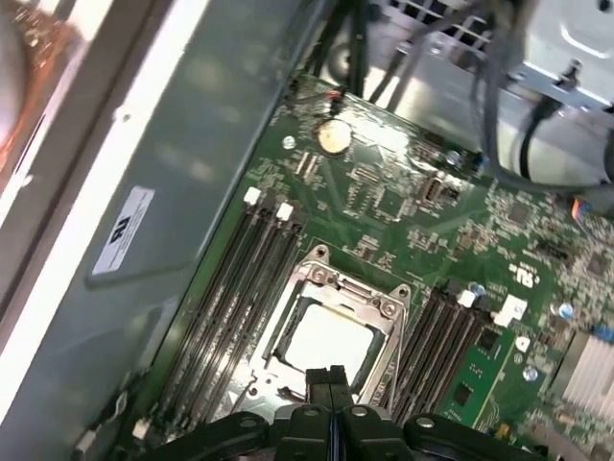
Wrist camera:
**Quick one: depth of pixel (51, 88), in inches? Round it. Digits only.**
10

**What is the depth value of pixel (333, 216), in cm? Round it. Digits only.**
23

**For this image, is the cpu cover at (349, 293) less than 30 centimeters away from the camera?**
Yes

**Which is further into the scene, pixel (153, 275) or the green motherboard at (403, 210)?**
green motherboard at (403, 210)

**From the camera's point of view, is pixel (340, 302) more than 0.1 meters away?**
Yes

